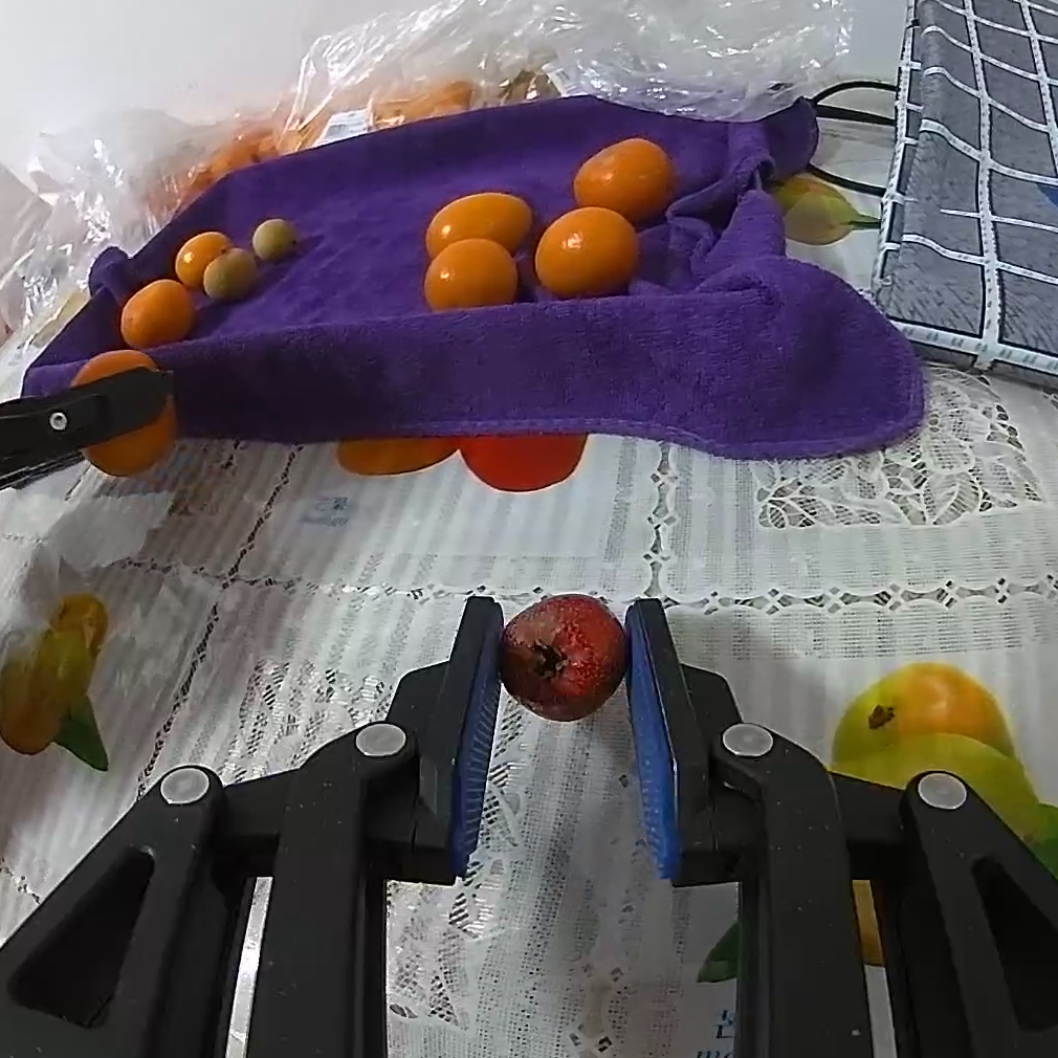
Query: Quick one: is the small red fruit under 1cm wide? Answer yes or no.
Result: No
Query: Estimate the distance between the camera and the orange @ <589, 252>. (Unit: cm) Just the number.
Result: 20.4
Query: closer one? the purple towel / the small red fruit
Result: small red fruit
